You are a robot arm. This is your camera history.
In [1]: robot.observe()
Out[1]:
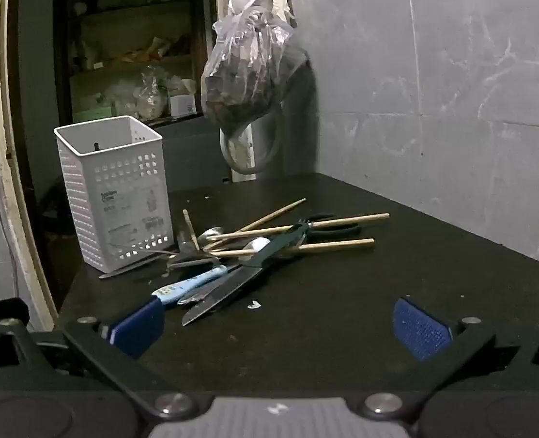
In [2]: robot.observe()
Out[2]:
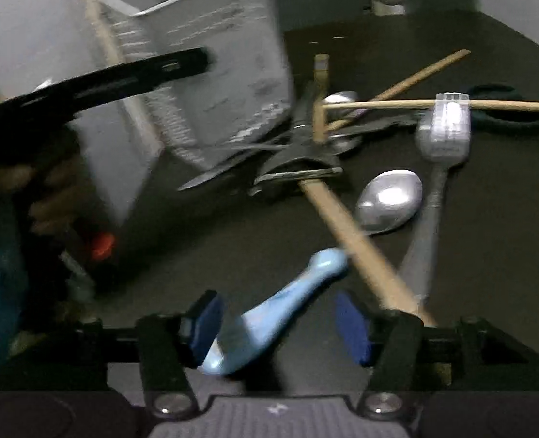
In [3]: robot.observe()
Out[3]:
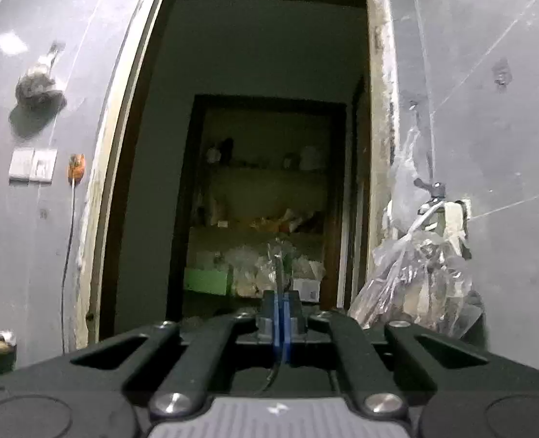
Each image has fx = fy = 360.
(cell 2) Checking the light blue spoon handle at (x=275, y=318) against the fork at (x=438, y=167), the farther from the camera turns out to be the fork.
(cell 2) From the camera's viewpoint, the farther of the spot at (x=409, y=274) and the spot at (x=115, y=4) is the spot at (x=115, y=4).
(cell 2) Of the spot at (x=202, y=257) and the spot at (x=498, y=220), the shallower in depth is the spot at (x=498, y=220).
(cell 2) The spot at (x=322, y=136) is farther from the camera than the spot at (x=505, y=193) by 7.2 centimetres.
